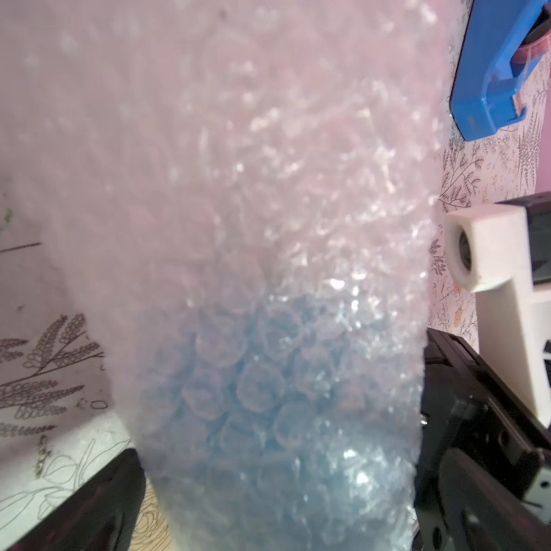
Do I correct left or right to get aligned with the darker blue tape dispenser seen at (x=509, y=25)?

Right, as far as I can tell.

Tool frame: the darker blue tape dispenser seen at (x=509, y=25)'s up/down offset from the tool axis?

I'd say 144 millimetres up.

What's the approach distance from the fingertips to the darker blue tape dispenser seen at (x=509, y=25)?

Looks like 219 millimetres.

